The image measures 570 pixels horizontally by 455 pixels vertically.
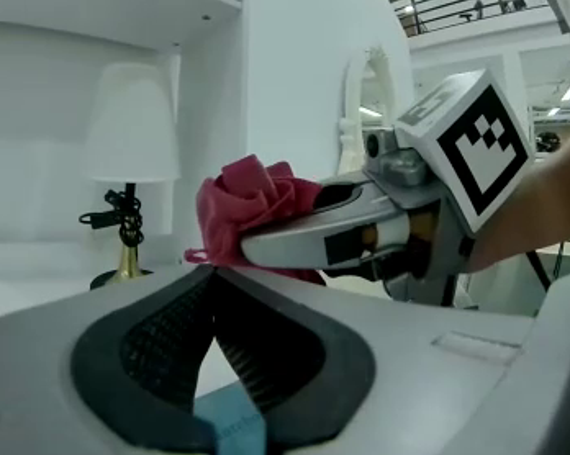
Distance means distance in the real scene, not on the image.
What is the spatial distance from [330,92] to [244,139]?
701 millimetres

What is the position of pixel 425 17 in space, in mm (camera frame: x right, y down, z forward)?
(2337, -2813, 2774)

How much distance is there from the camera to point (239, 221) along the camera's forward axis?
0.16 metres

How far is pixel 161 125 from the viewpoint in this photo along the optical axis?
281mm

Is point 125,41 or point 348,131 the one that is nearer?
point 125,41

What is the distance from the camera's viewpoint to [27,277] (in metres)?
0.31

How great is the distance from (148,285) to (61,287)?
41.7 cm

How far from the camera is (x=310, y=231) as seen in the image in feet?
0.51

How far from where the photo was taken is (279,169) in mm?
207

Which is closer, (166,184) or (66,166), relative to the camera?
(66,166)

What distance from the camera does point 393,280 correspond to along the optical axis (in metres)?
0.18

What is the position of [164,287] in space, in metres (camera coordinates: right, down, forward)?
(-0.044, 0.025, 0.089)

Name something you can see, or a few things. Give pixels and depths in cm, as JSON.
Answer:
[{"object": "cloth", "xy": [249, 207], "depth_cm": 16.0}, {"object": "small lamp", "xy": [123, 167], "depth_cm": 25.7}]

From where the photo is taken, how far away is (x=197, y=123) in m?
0.40

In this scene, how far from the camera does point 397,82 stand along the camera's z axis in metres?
1.40

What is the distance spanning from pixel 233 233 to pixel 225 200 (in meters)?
0.02

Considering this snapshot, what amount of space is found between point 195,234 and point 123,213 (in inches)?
6.05

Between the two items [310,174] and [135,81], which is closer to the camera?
[135,81]
